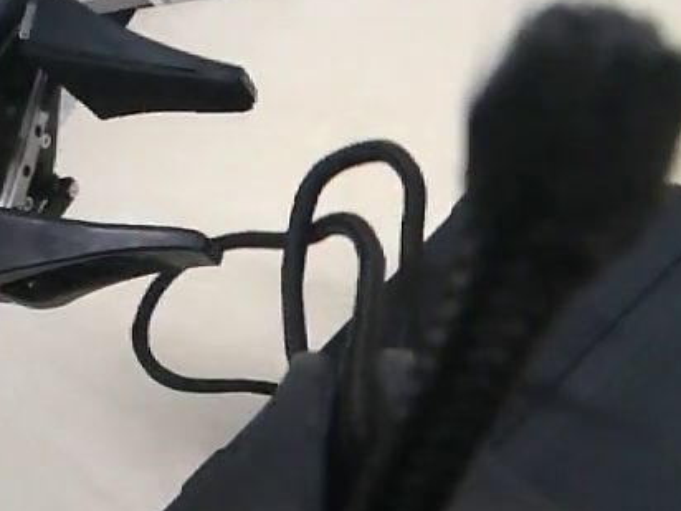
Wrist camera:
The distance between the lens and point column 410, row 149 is 49.9 cm.
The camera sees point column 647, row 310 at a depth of 28.8 cm.
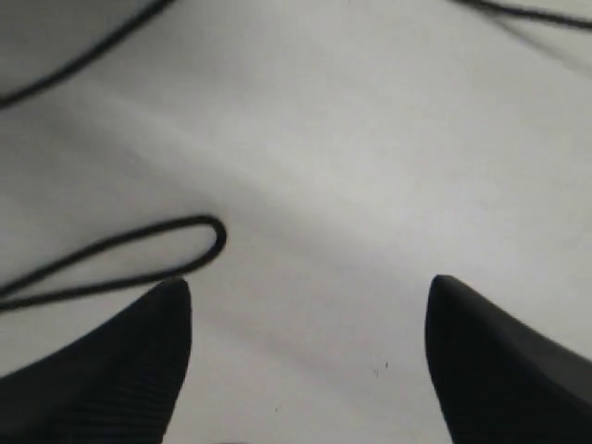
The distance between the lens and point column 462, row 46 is 33.5 cm.
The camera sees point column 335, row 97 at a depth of 32.5 cm.
